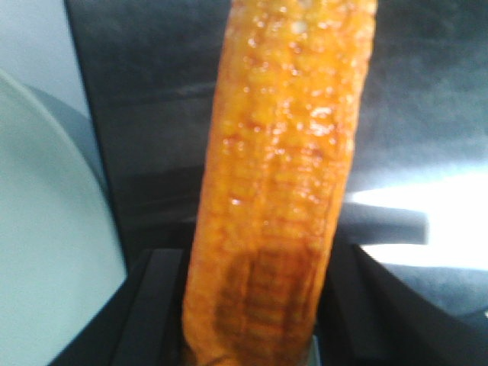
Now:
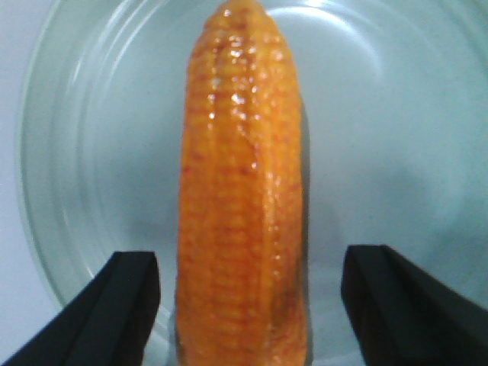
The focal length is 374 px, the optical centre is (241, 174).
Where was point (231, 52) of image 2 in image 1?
out of view
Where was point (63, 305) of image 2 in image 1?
out of view
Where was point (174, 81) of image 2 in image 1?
out of view
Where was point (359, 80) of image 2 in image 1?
out of view
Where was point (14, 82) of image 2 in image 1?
out of view
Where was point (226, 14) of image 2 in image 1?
out of view
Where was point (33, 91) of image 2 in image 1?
out of view
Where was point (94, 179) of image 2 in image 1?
out of view
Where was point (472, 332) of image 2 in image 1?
on the gripper
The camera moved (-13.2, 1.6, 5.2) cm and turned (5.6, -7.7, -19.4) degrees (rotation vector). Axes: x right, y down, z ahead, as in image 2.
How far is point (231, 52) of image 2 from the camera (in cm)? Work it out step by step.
Same point in image 1: out of view, so can't triangulate
Estimated depth ≈ 11.4 cm
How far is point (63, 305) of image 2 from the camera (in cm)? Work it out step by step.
Same point in image 1: out of view, so can't triangulate
Estimated depth ≈ 14.7 cm
